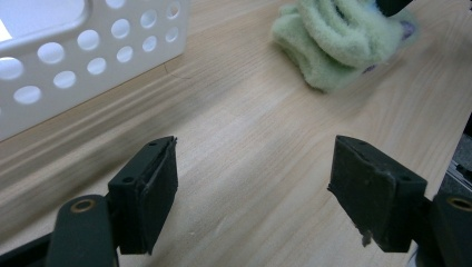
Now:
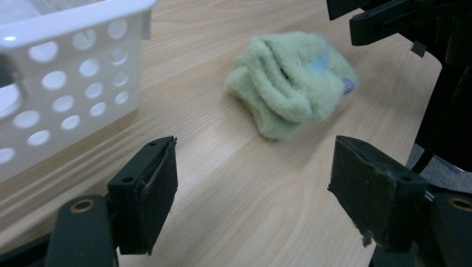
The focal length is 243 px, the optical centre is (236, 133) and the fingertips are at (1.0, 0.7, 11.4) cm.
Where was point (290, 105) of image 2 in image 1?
[346, 43]
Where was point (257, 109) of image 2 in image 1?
[306, 55]
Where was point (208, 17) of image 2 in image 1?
out of view
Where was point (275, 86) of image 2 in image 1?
[329, 24]
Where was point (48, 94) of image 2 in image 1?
[109, 12]
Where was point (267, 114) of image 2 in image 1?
[318, 58]
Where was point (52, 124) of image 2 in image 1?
[109, 52]
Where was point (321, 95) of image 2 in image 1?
[381, 33]
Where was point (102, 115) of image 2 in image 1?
[153, 52]
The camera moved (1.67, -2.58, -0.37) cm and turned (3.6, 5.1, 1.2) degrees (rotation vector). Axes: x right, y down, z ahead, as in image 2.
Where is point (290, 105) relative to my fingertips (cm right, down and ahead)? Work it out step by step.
In image 1: (346, 43)
Lens distortion: small
Without the rotation = (346, 43) rotated by (-3.6, -5.1, -1.2) degrees = (317, 61)
Shift in y = 61 - 105 = -44 px
Pixels from centre = 61 - 133 = -72 px
Depth = (focal length * move down - pixels from centre * move ahead) / shift = (243 * (-2.58) - (-72) * (-0.37)) / (-44) = (-626.94 - 26.64) / (-44) = -653.58 / (-44) = 14.9 cm
Right of the camera = (x - centre x) * depth / focal length = (290 - 236) * 14.9 / 243 = 3.3 cm
Down from the camera = (y - centre y) * depth / focal length = (105 - 133) * 14.9 / 243 = -1.7 cm
From the fingertips = (right, down, depth) - fingertips = (3.3, -1.7, 14.9) - (1.0, 0.7, 11.4) = (2.3, -2.4, 3.5) cm
If I closed now, would that point be between the fingertips? no
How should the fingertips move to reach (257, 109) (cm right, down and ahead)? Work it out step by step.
In image 1: (306, 55)
Lens distortion: small
Without the rotation = (306, 55) rotated by (-3.6, -5.1, -1.2) degrees = (281, 72)
Shift in y = 72 - 109 = -37 px
Pixels from centre = 72 - 133 = -61 px
Depth = (focal length * move down - pixels from centre * move ahead) / shift = (243 * (-2.58) - (-61) * (-0.37)) / (-37) = (-626.94 - 22.57) / (-37) = -649.51 / (-37) = 17.6 cm
Right of the camera = (x - centre x) * depth / focal length = (257 - 236) * 17.6 / 243 = 1.5 cm
Down from the camera = (y - centre y) * depth / focal length = (109 - 133) * 17.6 / 243 = -1.7 cm
From the fingertips = (right, down, depth) - fingertips = (1.5, -1.7, 17.6) - (1.0, 0.7, 11.4) = (0.5, -2.4, 6.2) cm
If I closed now, would that point be between the fingertips? no
